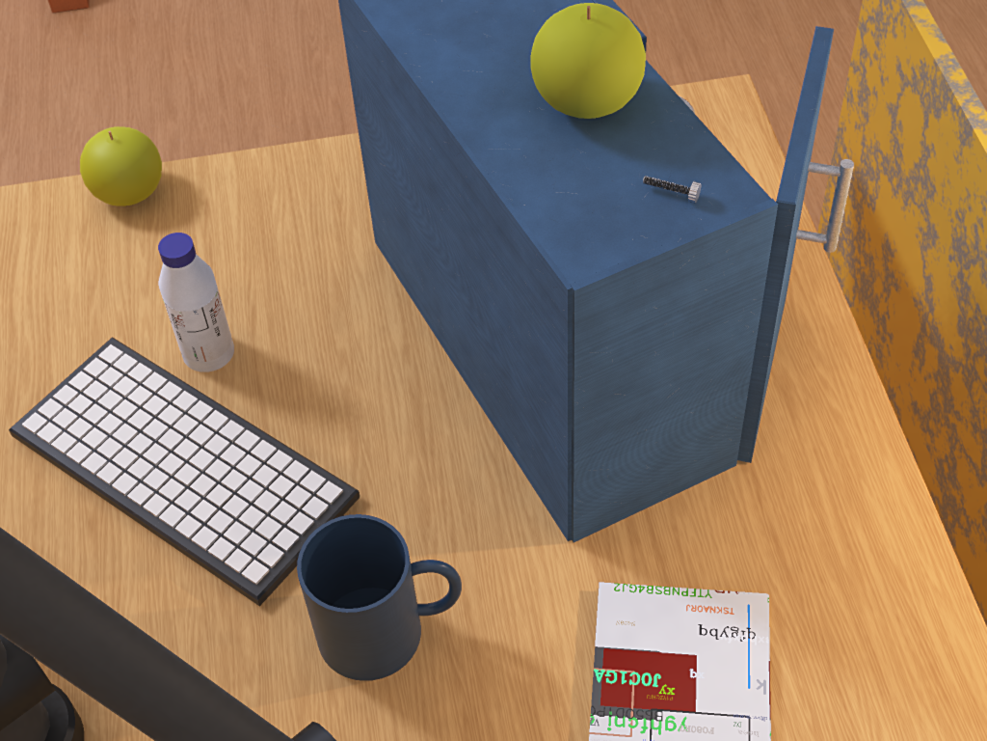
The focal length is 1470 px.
Depth reading at the bottle?
A. 4.2 feet B. 13.8 feet C. 7.6 feet
Answer: A
Depth reading at the bolt?
A. 3.4 feet B. 1.5 feet C. 0.7 feet
Answer: A
Depth reading at the mug at 361,578?
A. 2.1 feet B. 3.9 feet
Answer: B
